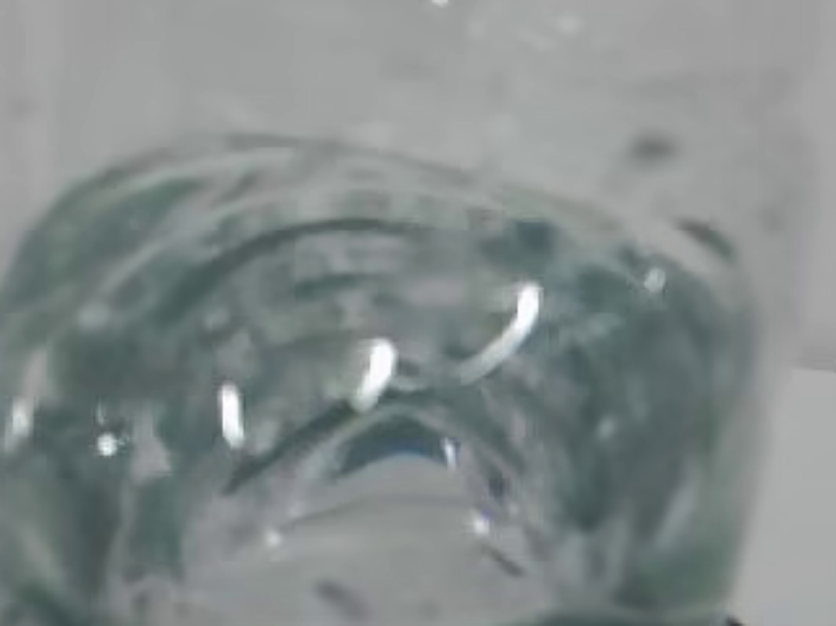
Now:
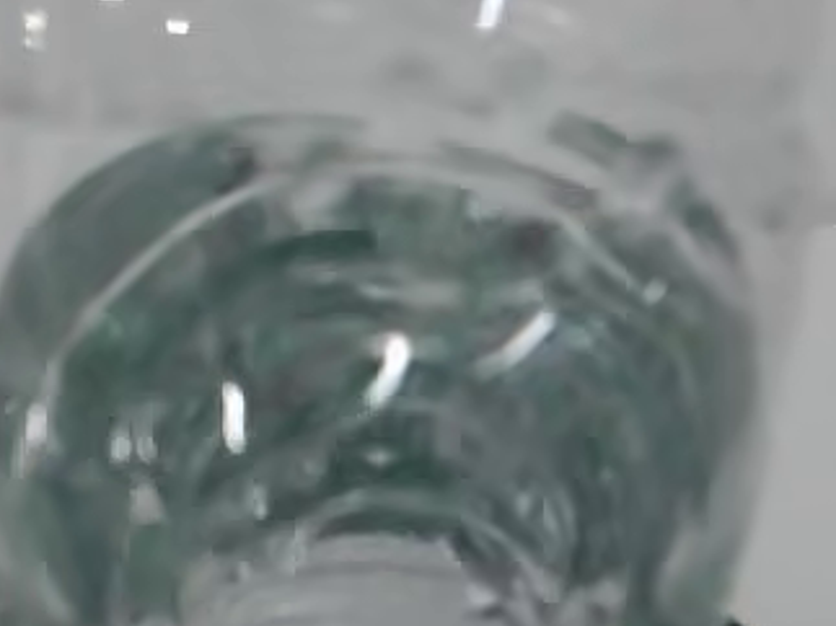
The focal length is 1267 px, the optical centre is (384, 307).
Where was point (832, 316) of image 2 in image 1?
out of view
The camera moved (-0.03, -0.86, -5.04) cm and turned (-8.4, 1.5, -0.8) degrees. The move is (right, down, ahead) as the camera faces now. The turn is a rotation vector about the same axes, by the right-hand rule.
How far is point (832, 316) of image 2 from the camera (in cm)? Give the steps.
Match in image 1: out of view, so can't triangulate
Estimated depth ≈ 47.7 cm
